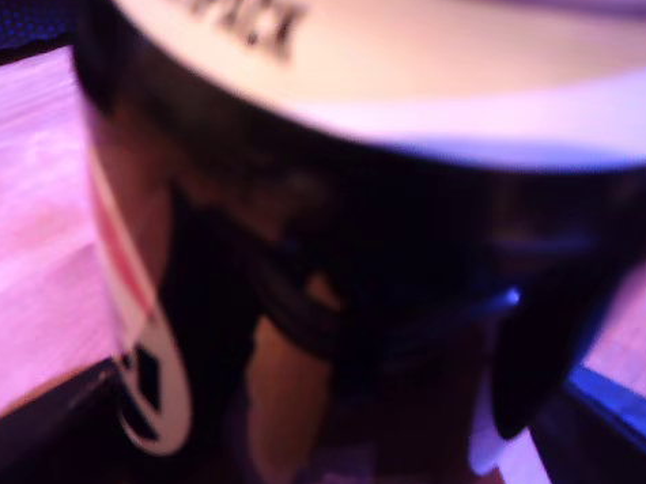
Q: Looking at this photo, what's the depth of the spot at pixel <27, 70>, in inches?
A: 8.1
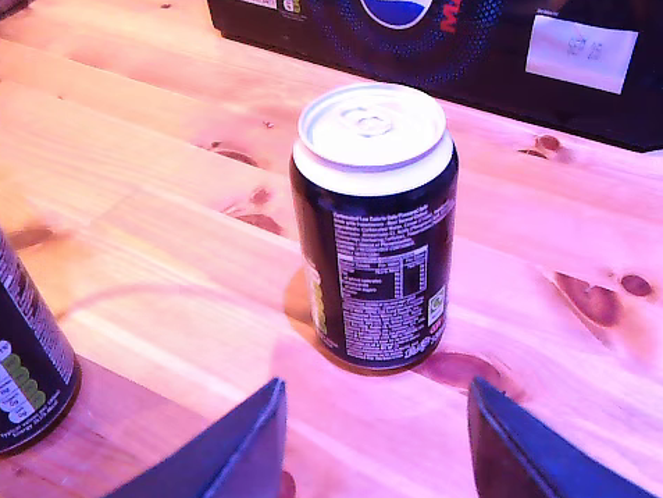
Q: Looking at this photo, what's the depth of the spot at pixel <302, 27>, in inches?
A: 19.3
